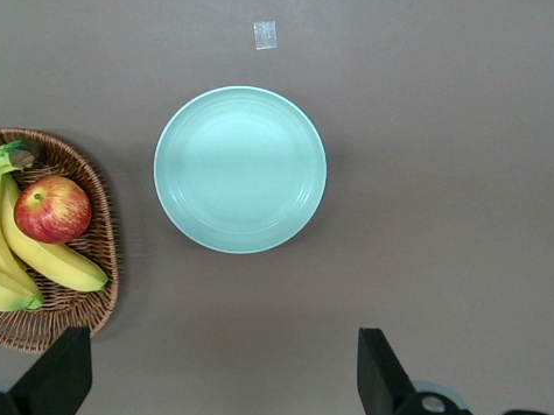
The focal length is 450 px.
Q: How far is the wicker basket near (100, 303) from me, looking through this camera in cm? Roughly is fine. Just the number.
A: 55
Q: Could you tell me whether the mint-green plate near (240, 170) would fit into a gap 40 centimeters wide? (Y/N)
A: Y
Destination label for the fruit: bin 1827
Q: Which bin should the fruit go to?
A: Bin 1827
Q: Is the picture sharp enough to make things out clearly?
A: Yes, the picture is fairly sharp, with soft, even lighting.
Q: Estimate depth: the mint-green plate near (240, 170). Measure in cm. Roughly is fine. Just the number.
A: 54
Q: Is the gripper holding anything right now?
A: No, it's holding nothing.
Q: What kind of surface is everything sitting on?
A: Everything sits on a plain, smooth grey surface.
